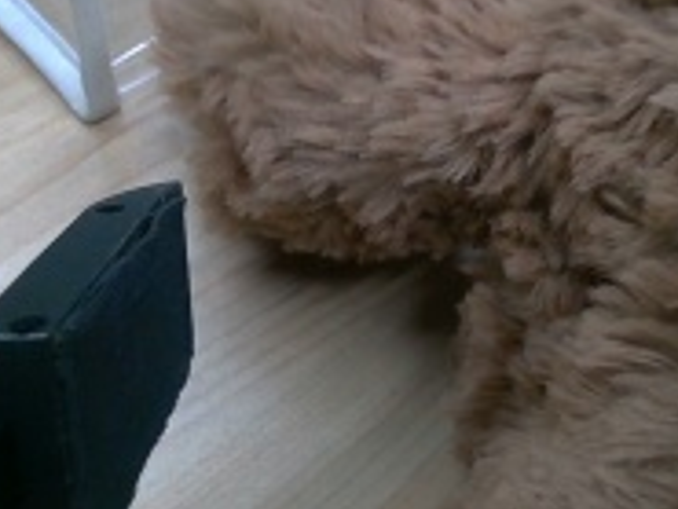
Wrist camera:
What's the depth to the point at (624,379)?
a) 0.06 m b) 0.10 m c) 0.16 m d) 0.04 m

b

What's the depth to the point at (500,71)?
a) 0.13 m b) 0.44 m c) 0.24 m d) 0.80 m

a

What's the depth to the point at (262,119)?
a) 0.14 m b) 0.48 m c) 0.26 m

a

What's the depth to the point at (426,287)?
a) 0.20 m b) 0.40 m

a

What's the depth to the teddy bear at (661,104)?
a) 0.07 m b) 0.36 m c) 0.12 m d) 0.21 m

c

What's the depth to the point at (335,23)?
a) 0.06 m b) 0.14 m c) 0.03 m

b

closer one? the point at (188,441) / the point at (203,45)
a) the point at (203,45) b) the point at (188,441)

a

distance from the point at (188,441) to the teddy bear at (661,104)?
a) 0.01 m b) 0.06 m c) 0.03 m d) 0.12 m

d

